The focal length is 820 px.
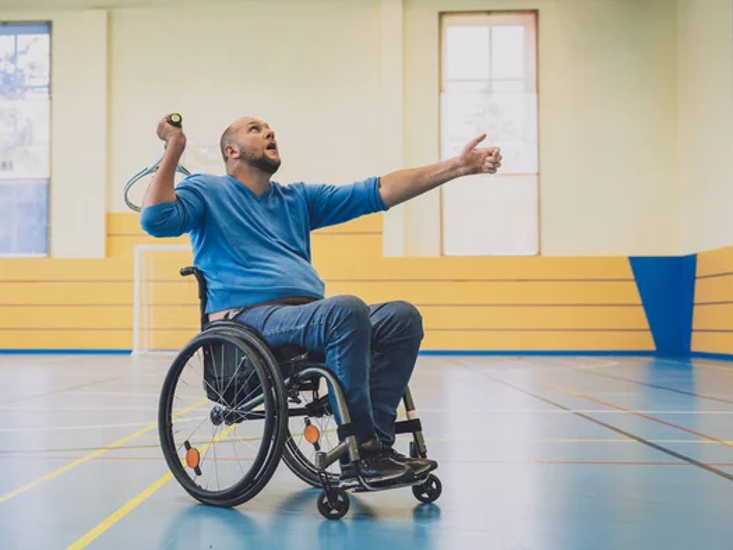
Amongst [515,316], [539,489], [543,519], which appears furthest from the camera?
[515,316]

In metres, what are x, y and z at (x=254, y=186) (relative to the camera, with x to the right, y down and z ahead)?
(-0.33, -0.26, 2.40)

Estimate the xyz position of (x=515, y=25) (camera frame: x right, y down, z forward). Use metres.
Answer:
(1.97, -3.29, 10.82)

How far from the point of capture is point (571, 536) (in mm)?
1857

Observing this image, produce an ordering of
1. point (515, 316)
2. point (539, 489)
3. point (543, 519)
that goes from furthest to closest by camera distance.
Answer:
point (515, 316), point (539, 489), point (543, 519)

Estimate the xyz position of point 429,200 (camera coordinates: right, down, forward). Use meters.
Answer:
(0.83, -0.99, 10.78)

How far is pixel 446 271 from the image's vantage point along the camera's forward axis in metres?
10.6

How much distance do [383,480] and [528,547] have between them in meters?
0.38

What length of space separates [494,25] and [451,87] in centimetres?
99

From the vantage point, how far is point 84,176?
1085 centimetres

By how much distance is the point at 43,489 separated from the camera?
237 cm

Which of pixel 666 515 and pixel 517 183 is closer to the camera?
pixel 666 515

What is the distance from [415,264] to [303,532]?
8782 mm

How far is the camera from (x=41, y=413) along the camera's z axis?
431cm

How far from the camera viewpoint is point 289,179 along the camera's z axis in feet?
35.0

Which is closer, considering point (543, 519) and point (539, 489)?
point (543, 519)

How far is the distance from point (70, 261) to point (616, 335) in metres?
7.26

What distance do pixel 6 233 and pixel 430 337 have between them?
19.3ft

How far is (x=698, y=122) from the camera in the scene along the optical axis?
33.4 ft

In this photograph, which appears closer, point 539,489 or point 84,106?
point 539,489

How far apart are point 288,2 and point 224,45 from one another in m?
1.04

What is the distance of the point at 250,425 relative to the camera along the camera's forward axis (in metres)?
3.93

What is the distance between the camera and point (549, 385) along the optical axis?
6000 millimetres
